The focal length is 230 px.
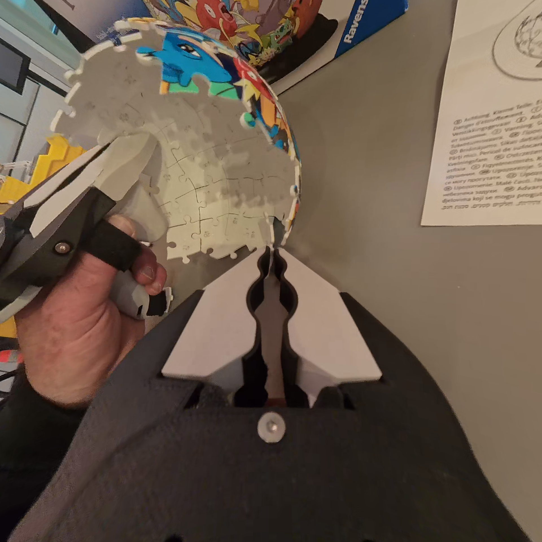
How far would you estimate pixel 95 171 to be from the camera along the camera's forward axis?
0.130 m

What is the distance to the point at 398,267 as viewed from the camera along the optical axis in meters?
0.117

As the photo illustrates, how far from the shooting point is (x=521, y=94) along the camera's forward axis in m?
0.100

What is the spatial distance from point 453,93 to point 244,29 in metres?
0.140

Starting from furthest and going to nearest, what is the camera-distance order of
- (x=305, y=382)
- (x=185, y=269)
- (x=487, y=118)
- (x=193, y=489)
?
(x=185, y=269)
(x=487, y=118)
(x=305, y=382)
(x=193, y=489)

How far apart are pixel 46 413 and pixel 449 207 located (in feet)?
0.871

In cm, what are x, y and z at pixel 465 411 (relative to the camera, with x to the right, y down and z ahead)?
(7.8, 5.7, 9.2)

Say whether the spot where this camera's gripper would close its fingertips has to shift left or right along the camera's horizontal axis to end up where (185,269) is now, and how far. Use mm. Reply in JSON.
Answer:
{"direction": "left", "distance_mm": 89}

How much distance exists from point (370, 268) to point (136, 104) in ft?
0.526

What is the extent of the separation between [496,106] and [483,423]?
0.451 ft

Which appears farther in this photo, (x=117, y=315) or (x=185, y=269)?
(x=185, y=269)

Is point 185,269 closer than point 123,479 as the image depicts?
No

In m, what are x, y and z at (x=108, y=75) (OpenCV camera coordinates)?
(-0.077, -0.093, 0.108)

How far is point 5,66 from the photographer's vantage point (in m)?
1.082

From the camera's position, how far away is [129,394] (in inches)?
2.32

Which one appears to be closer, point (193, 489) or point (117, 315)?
point (193, 489)

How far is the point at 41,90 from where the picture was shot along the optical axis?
332.3 cm

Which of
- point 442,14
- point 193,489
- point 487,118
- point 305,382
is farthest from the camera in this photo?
point 442,14

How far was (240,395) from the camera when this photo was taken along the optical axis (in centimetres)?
15.2

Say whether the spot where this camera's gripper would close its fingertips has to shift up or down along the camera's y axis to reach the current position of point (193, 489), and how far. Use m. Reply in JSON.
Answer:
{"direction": "down", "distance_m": 0.054}

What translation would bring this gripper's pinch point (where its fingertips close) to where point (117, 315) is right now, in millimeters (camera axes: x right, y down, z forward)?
(-109, 46, 8)

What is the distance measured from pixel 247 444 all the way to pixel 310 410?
0.015 m

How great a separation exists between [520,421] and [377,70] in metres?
0.196

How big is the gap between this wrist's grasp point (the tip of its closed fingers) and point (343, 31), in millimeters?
154

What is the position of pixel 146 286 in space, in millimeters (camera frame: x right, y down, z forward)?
(-109, 13, 199)

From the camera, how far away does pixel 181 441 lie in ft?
0.155

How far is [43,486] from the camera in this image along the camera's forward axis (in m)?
0.153
